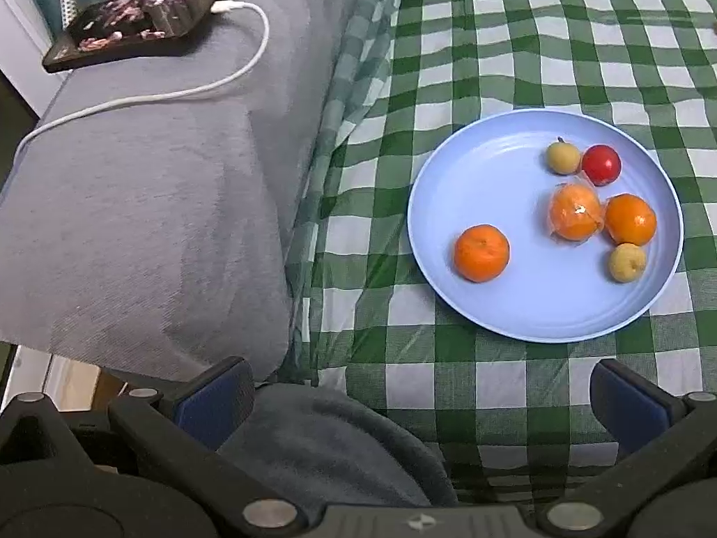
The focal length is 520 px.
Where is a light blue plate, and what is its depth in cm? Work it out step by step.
Pixel: (557, 293)
Endpoints: (410, 194), (679, 257)
Size in the image = sqrt((679 - 410)^2 + (257 - 194)^2) = 276 px
True size ≈ 19.7 cm
Depth = focal length * true size / size in the image = 520 * 19.7 / 276 = 37.1 cm
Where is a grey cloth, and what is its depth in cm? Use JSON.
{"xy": [318, 447], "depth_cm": 27.1}
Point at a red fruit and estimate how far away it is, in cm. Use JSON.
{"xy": [600, 166], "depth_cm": 37.4}
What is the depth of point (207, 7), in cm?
30.3
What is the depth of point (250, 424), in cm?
27.1
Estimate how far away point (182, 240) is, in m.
0.264
